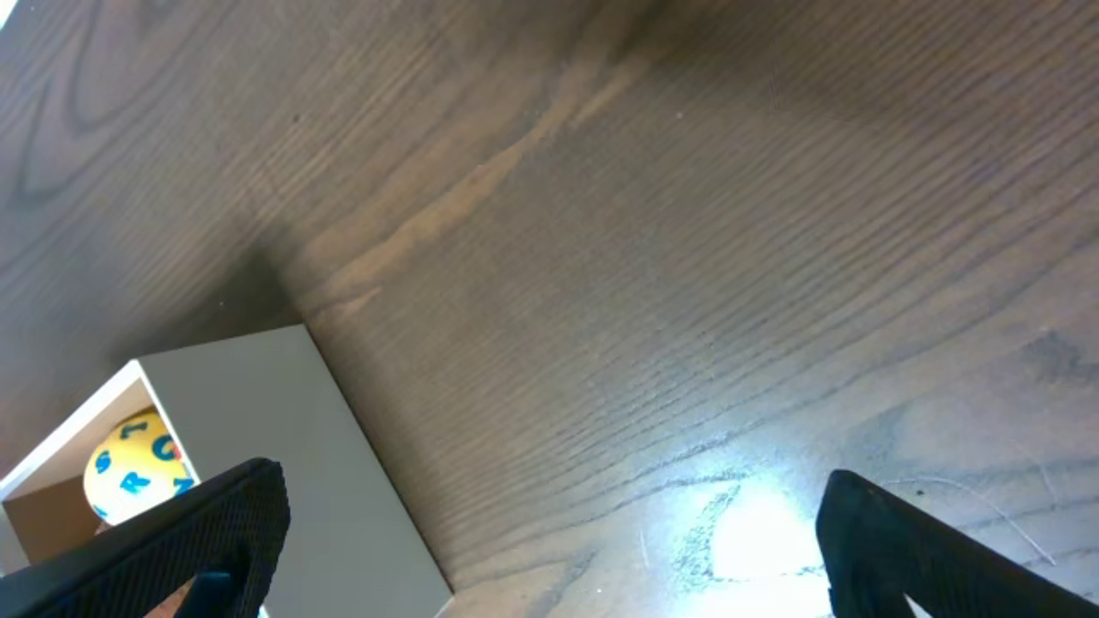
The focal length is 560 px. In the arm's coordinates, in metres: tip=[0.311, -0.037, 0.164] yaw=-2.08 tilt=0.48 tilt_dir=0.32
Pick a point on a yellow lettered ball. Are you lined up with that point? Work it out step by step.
Yellow lettered ball: at (134, 472)
Spot straight below the gripper: (684, 342)
Offset right in the picture ≈ -0.265 m
Offset up in the picture ≈ -0.073 m
Picture right, in the arm's axes = (cos(yaw), sin(yaw)) = (cos(-2.08), sin(-2.08)) = (-0.487, -0.873)
Picture up, in the arm's axes = (-sin(yaw), cos(yaw)) = (0.873, -0.487)
Move = offset right × picture right + offset up × picture up = -0.265 × (-0.487, -0.873) + (-0.073) × (0.873, -0.487) = (0.065, 0.267) m
New position = tip + move = (0.311, -0.037) + (0.065, 0.267) = (0.376, 0.230) m
Distance to move = √(0.065² + 0.267²) = 0.275 m
Lined up (within 0.02 m)? 0.275 ≥ 0.02, so no
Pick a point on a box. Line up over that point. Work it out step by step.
Box: at (246, 397)
Spot straight below the gripper: (684, 342)
Offset right in the picture ≈ -0.208 m
Offset up in the picture ≈ -0.032 m
Picture right, in the arm's axes = (cos(yaw), sin(yaw)) = (cos(-2.08), sin(-2.08)) = (-0.487, -0.873)
Picture up, in the arm's axes = (-sin(yaw), cos(yaw)) = (0.873, -0.487)
Move = offset right × picture right + offset up × picture up = -0.208 × (-0.487, -0.873) + (-0.032) × (0.873, -0.487) = (0.073, 0.197) m
New position = tip + move = (0.311, -0.037) + (0.073, 0.197) = (0.384, 0.160) m
Distance to move = √(0.073² + 0.197²) = 0.210 m
Already lined up (within 0.02 m)? 0.210 ≥ 0.02, so no
